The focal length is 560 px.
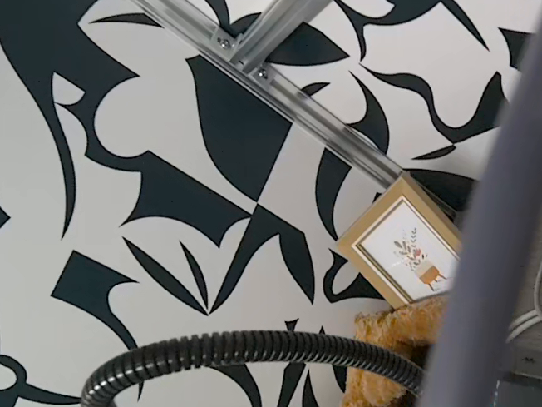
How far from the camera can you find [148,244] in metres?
0.757

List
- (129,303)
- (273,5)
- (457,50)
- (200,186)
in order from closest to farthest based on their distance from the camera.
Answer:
(457,50)
(273,5)
(129,303)
(200,186)

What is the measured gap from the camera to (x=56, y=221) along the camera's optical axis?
2.376 feet

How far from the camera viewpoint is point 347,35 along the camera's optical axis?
0.675 metres

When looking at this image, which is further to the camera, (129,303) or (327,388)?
(327,388)

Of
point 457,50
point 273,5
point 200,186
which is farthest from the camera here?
point 200,186

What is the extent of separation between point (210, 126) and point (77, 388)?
1.132ft

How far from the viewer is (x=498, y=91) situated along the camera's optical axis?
620 mm

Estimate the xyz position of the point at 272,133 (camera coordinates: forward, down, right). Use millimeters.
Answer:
(838, -90, 9)

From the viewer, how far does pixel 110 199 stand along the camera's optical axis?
74.9cm

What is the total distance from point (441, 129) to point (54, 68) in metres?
0.472

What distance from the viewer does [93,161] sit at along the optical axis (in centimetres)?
74.7

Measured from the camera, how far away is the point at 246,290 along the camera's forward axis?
79.6cm

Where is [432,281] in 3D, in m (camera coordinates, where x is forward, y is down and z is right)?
(0.735, 0.100, 0.221)

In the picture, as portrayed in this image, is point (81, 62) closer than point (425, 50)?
No

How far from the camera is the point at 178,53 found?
80.3 cm

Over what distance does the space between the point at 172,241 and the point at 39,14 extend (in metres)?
0.280

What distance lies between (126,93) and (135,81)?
20mm

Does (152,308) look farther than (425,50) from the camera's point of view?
Yes

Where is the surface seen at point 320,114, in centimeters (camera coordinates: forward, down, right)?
(84.4, -11.9, 7.8)

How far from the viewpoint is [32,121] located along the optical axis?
0.730 metres

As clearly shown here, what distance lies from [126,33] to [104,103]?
0.292 feet

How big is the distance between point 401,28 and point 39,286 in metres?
0.489
